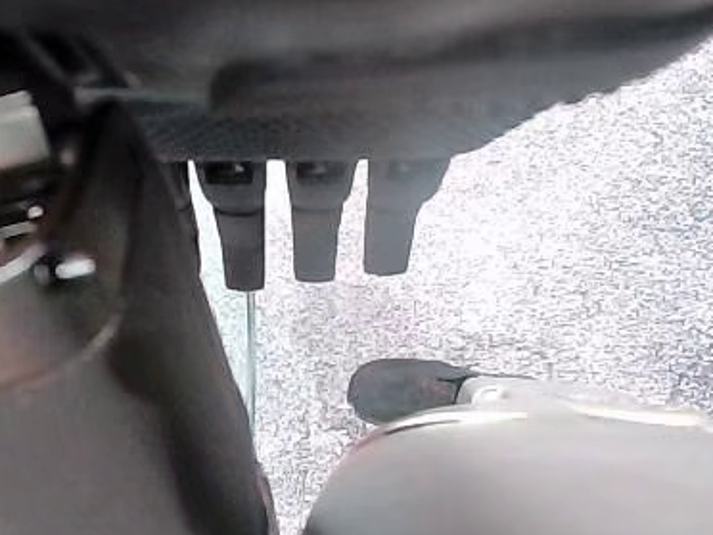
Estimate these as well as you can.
Question: Which is closer to where the photo was taken from, point [627, 459] or point [184, 359]?
Answer: point [184, 359]

Question: Which is closer to where the photo was taken from, point [505, 351] or point [372, 156]?
Answer: point [372, 156]

Question: Which is closer to where the photo was taken from, point [393, 384] or point [10, 489]?
Answer: point [10, 489]

